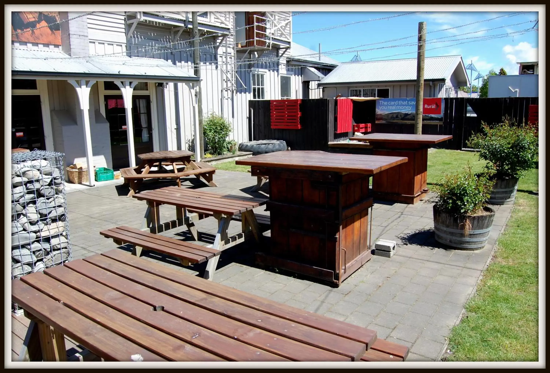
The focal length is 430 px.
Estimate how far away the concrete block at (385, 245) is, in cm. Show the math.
Edges: (374, 244), (395, 247)
True size ≈ 28.3 cm
Size in the image = √((395 − 374)² + (247 − 244)²) = 21 px
Distance from the camera = focal length × true size ÷ size in the image = 430 × 28.3 ÷ 21 = 579.5 cm
